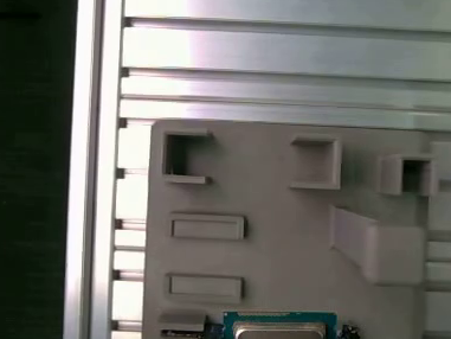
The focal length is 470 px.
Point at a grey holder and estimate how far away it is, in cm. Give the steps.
Position in the image: (387, 253)
Opposite edges: (368, 281), (381, 225)
Apparent size = √((381 − 368)² + (281 − 225)²) = 57 px
Physical size ≈ 2.8 cm
Distance = focal length × physical size ÷ apparent size = 470 × 2.8 ÷ 57 = 23.1 cm
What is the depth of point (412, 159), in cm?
32.5
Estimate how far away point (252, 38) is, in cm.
36.9
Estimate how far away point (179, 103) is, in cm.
36.8
